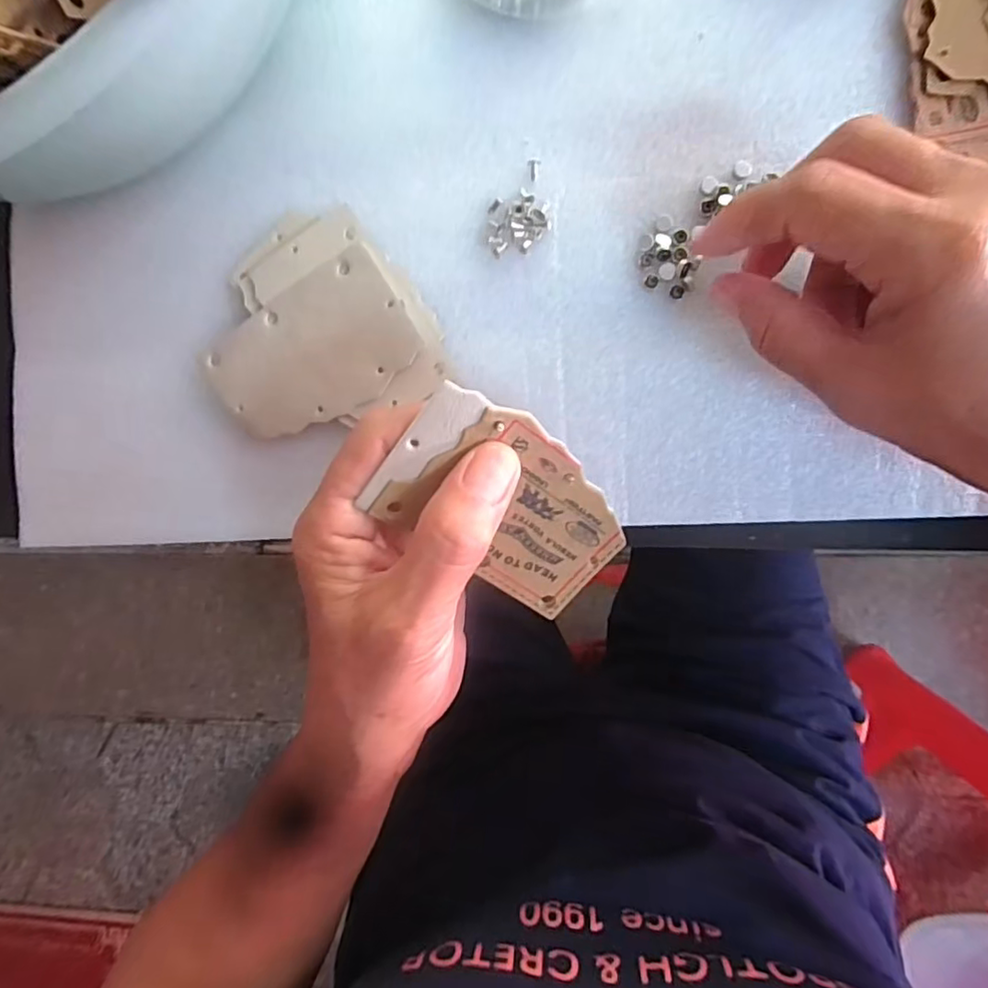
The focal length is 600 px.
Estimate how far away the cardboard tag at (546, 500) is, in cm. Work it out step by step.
Edge pixels: (401, 435), (613, 558)
True span ≈ 8.1 cm
Apparent span = √((613 - 401)² + (558 - 435)²) = 245 px
Distance = focal length · true span / apparent span = 600 · 8.1 / 245 = 19.8 cm
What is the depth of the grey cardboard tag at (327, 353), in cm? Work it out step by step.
Edge pixels: (231, 413), (399, 301)
True span ≈ 8.4 cm
Apparent span = √((399 - 231)² + (413 - 301)²) = 202 px
Distance = focal length · true span / apparent span = 600 · 8.4 / 202 = 25.0 cm
